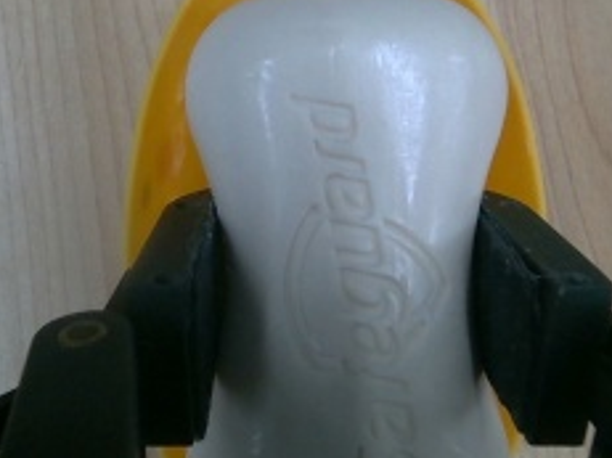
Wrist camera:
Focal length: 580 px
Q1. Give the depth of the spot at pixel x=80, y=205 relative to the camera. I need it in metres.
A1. roughly 0.158 m

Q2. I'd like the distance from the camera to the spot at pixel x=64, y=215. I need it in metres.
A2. roughly 0.158 m

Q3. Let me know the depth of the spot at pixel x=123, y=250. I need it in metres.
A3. roughly 0.158 m

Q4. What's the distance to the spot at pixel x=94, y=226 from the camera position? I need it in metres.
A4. roughly 0.158 m

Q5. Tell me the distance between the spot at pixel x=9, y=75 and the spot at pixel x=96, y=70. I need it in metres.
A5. roughly 0.025 m

